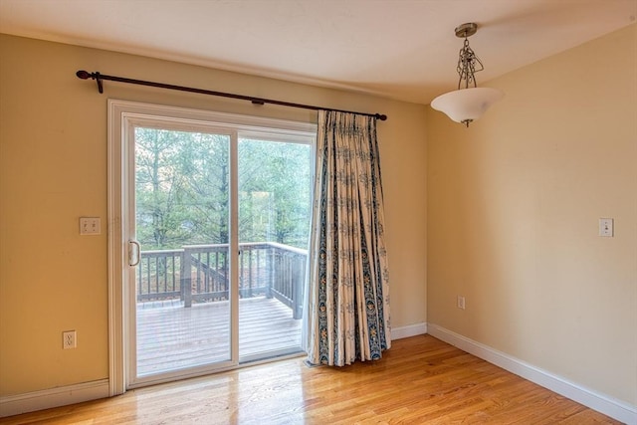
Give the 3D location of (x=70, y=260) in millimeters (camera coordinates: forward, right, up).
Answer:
(2277, -1709, -329)

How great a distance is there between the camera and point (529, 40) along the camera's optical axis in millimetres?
2244

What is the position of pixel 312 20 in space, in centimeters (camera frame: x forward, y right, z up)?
(200, -4, 116)

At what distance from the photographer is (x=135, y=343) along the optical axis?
8.24ft

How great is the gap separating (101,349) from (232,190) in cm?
147

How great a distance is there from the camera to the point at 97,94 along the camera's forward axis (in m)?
2.32

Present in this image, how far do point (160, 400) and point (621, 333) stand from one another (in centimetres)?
309

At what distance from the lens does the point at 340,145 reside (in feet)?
9.68

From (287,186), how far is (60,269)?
1.77 metres

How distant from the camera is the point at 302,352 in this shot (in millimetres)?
3043

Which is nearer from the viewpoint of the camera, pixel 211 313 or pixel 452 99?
pixel 452 99

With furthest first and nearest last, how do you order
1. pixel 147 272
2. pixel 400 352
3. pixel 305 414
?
1. pixel 400 352
2. pixel 147 272
3. pixel 305 414

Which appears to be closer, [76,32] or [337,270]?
[76,32]

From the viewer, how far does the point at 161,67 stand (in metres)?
2.49

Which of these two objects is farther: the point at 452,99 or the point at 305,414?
the point at 305,414

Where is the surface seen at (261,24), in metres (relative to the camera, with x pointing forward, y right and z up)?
(2.05, -0.35, 1.16)

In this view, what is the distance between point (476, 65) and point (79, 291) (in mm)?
3403

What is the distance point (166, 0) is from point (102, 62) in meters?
0.87

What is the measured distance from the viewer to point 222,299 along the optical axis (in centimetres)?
278

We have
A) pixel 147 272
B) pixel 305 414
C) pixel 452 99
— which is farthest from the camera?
pixel 147 272

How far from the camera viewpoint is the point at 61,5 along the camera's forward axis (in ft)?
6.07

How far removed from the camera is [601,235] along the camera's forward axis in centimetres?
220

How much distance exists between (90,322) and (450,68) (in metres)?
3.31
